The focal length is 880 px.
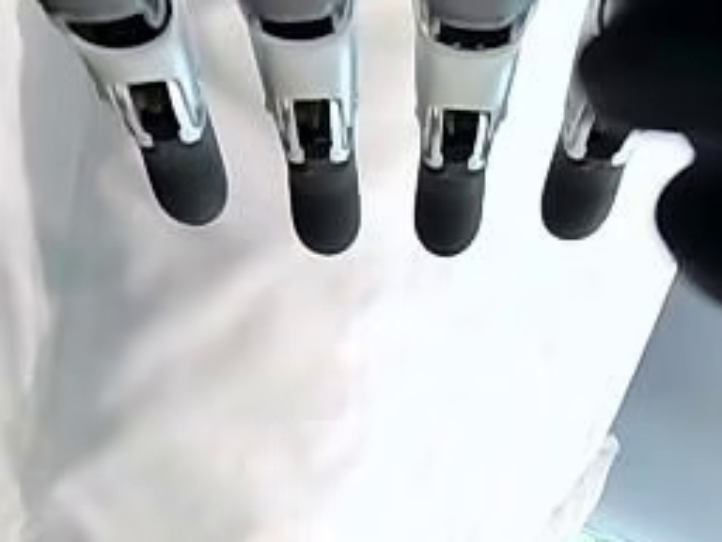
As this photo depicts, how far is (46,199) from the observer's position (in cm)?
30.0

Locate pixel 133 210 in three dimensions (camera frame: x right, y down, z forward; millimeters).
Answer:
(-72, -18, 301)

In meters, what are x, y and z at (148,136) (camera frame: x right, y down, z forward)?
(-0.034, -0.021, 0.155)

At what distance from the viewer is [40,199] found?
0.300m

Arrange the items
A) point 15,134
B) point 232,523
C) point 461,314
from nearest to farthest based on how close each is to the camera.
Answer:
point 15,134 < point 232,523 < point 461,314

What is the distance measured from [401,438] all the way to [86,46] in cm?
33.1

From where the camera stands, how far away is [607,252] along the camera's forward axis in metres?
0.701

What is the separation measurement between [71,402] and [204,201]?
0.509 ft

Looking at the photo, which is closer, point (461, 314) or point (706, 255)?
point (706, 255)

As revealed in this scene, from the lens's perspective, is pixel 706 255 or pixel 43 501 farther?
pixel 43 501

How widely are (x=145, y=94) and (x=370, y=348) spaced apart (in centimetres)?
23.9

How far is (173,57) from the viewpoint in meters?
0.137

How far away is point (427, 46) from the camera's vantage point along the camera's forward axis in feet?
0.507

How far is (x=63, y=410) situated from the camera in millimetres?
303

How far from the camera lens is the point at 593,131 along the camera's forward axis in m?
0.152

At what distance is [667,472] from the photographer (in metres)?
1.514

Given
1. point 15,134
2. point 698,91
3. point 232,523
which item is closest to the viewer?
point 698,91

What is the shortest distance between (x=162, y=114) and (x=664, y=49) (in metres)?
0.106

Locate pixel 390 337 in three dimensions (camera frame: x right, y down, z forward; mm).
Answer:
(13, 29, 382)

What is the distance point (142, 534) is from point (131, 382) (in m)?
0.059

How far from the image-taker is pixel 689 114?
0.201 feet

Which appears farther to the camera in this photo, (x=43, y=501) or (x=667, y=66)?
(x=43, y=501)
